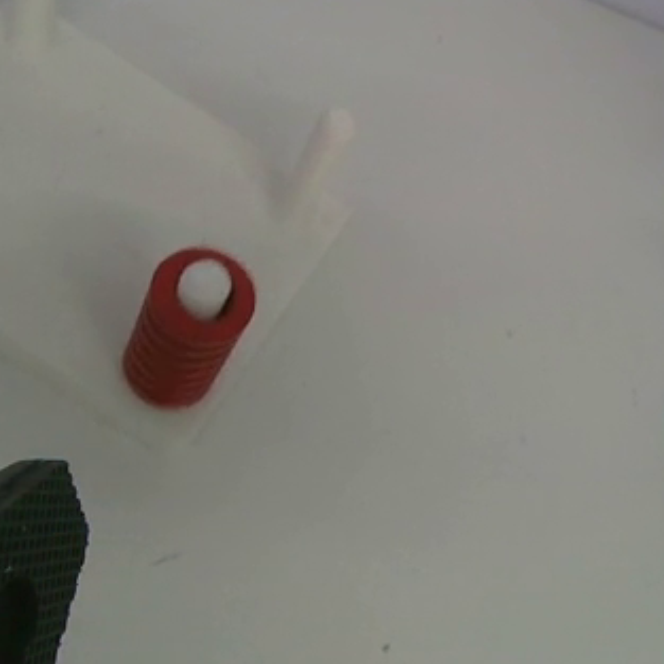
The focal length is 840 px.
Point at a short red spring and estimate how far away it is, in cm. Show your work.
Location: (189, 327)
Opposite edges: (141, 311), (235, 346)
Size in the image = √((235 - 141)² + (346 - 311)²) = 100 px
Real size ≈ 2.7 cm
Distance = focal length · real size / size in the image = 840 · 2.7 / 100 = 22.7 cm
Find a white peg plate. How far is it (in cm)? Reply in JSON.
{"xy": [35, 189], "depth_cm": 28.6}
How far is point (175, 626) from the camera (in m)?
0.240
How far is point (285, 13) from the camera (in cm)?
40.6
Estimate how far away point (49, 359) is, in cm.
26.4
